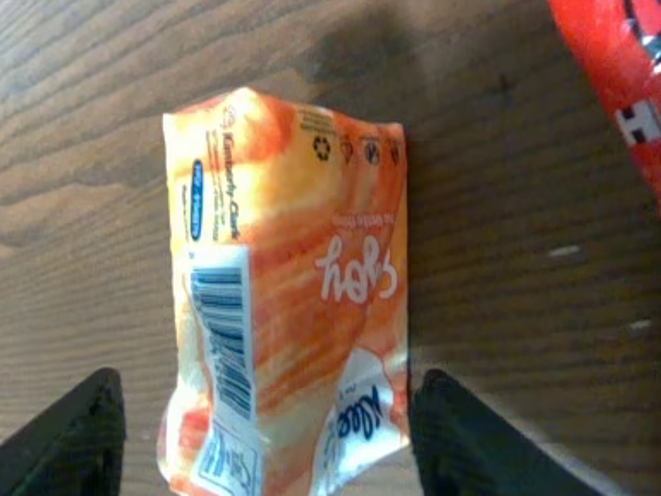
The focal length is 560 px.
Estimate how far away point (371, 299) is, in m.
0.114
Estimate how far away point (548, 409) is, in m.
0.109
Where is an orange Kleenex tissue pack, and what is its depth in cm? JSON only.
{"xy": [287, 174], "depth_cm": 9.2}
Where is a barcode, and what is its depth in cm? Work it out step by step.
Pixel: (218, 296)
Edge pixels: (217, 248), (229, 407)
Apparent size = √((229 − 217)² + (407 − 248)²) = 159 px
Real size ≈ 2.7 cm
Depth = focal length × real size / apparent size = 560 × 2.7 / 159 = 9.5 cm
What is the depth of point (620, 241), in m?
0.102
